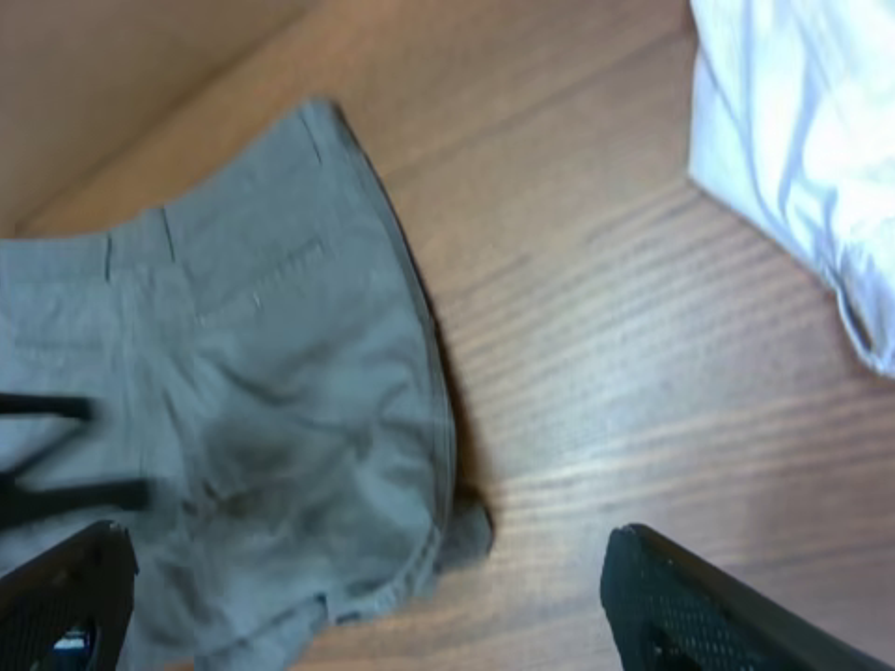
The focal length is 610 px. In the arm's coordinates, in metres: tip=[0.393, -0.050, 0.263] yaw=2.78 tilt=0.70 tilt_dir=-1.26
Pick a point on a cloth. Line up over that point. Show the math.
Cloth: at (830, 95)
Where the gripper would land: (599, 443)
Offset right in the image ≈ 0.102 m
Offset up in the image ≈ 0.149 m
Image right, in the arm's axes = (cos(yaw), sin(yaw)) = (cos(2.78), sin(2.78)) = (-0.935, 0.354)
Image up, in the arm's axes = (-sin(yaw), cos(yaw)) = (-0.354, -0.935)
Move = offset right · image right + offset up · image up = 0.102 · (-0.935, 0.354) + 0.149 · (-0.354, -0.935) = (-0.148, -0.103) m
Goal = tip + move = (0.393, -0.050) + (-0.148, -0.103) = (0.245, -0.153) m
Distance to move = √((-0.148)² + (-0.103)²) = 0.180 m
Lined up to begin with (within 0.02 m)? 0.180 ≥ 0.02, so no
